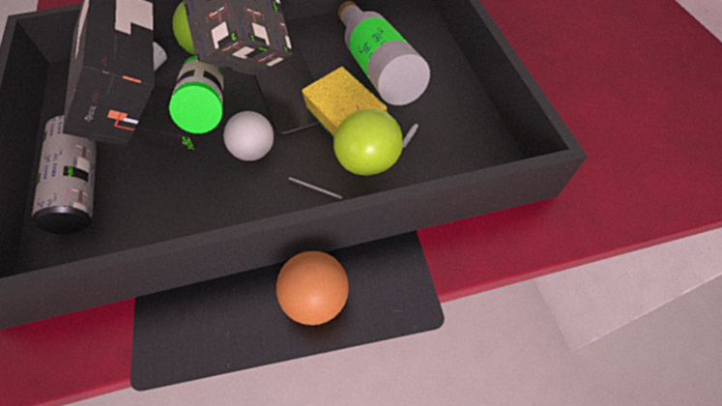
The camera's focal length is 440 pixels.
Input: How far into the scene is the can seen at (65, 182), counting from the camera, in meters? Use a full sentence.
Output: From the viewpoint of this photo, the can seen at (65, 182) is 0.439 metres away.
Input: Distance of the ball seen at (248, 135) relative to the can seen at (65, 182), in meters? Use a full sentence.
Output: Measured point to point, the can seen at (65, 182) and the ball seen at (248, 135) are 0.195 metres apart.
Input: Compare the box seen at (110, 60) with the spot at (416, 9): which one is closer to the camera? Use a full sentence.
Output: Weighing the box seen at (110, 60) against the spot at (416, 9) for camera distance, the nearer is the box seen at (110, 60).
Input: I need to know if the bottle seen at (384, 55) is closer than 1 metre to the camera.
Output: Yep.
Input: Distance of the spot at (524, 193) from the lens, in meters? Use a full sentence.
Output: From the look of it, the spot at (524, 193) is 0.471 metres from the camera.
Input: For my depth test, please say which of the spot at (438, 95) and the ball seen at (248, 135) is the farther object. Use a full sentence.
Output: Depth comparison of the spot at (438, 95) and the ball seen at (248, 135): the farther is the spot at (438, 95).
Input: distance camera the spot at (128, 269)
In meters, please. Use a full sentence.
Output: The picture puts the spot at (128, 269) at a depth of 0.382 metres.
